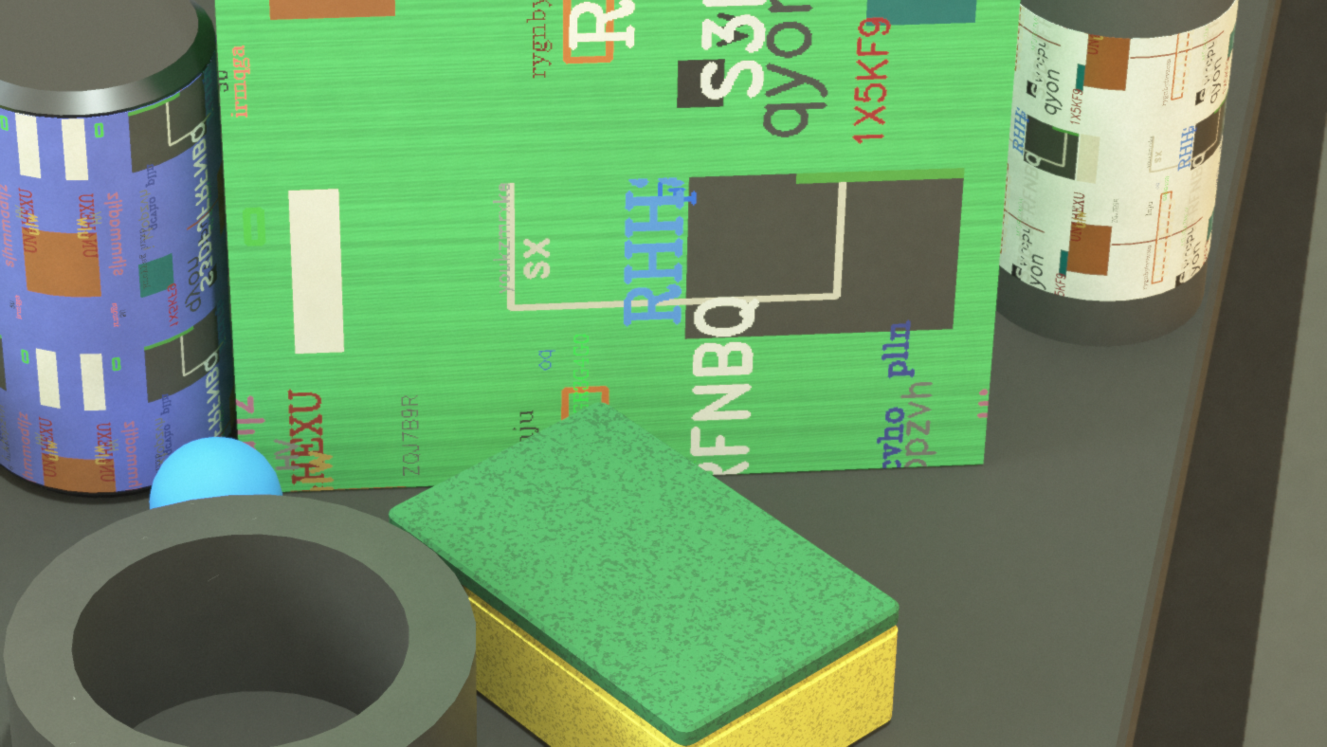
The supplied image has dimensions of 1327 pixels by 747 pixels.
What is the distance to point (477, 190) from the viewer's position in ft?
3.322

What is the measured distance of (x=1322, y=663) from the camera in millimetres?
2381

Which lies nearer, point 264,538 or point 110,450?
point 264,538

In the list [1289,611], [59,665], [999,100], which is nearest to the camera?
[59,665]

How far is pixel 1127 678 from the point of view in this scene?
1.010m

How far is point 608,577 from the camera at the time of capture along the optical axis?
0.979 metres

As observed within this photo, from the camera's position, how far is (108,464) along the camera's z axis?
1.048 m

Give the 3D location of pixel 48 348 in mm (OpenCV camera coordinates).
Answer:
(-152, -6, 1028)

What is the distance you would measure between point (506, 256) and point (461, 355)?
0.032 m

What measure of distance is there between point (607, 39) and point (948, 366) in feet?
0.437

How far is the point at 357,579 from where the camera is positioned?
3.176ft

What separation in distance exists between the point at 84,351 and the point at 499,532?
0.385ft

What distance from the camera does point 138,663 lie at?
97.9 cm

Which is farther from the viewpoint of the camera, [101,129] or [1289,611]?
[1289,611]

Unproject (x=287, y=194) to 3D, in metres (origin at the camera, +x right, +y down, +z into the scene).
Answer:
(-0.091, -0.043, 1.008)

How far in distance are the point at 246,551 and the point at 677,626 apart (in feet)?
0.336

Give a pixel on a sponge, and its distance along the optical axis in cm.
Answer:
[652,599], 97.3 cm

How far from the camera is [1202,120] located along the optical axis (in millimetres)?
1089
